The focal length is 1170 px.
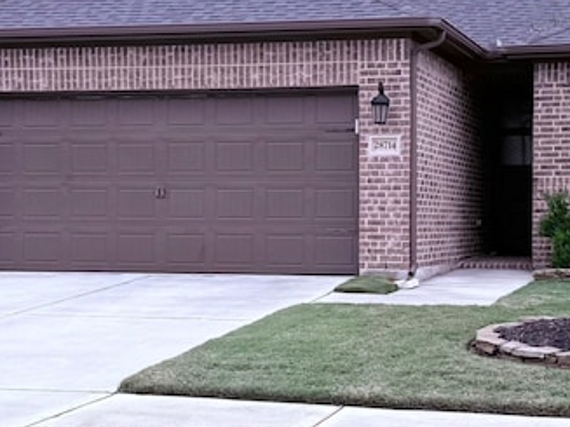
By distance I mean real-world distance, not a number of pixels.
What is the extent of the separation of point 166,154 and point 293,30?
2323mm

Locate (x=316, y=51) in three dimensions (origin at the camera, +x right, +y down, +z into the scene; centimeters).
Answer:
(37, -191, 1383)

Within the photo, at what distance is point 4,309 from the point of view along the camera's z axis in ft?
38.1

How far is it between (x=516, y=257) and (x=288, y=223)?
180 inches

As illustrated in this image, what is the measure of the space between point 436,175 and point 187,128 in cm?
317

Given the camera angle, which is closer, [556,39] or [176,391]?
[176,391]

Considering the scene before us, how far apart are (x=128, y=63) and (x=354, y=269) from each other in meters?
3.75

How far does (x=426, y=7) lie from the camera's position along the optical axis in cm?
1768

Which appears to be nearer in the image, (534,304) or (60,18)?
(534,304)

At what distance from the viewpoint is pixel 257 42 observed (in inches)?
553

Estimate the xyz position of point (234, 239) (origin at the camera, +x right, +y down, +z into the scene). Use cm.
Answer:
(-62, 32, 1437)

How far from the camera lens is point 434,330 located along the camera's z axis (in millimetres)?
9416

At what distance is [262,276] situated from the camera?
555 inches

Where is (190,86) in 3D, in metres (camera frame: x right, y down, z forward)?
(-1.14, -1.54, 14.28)

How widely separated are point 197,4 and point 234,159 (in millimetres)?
2010

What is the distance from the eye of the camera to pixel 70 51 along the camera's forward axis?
48.2 feet

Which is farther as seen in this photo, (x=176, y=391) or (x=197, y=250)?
(x=197, y=250)

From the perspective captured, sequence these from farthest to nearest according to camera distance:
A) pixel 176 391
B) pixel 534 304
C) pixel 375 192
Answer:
pixel 375 192
pixel 534 304
pixel 176 391

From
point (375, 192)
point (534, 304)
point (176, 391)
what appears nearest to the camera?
point (176, 391)

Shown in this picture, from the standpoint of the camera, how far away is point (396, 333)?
9.26m

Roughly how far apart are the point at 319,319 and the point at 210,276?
4232mm

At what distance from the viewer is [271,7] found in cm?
1417

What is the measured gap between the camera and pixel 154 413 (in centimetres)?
698
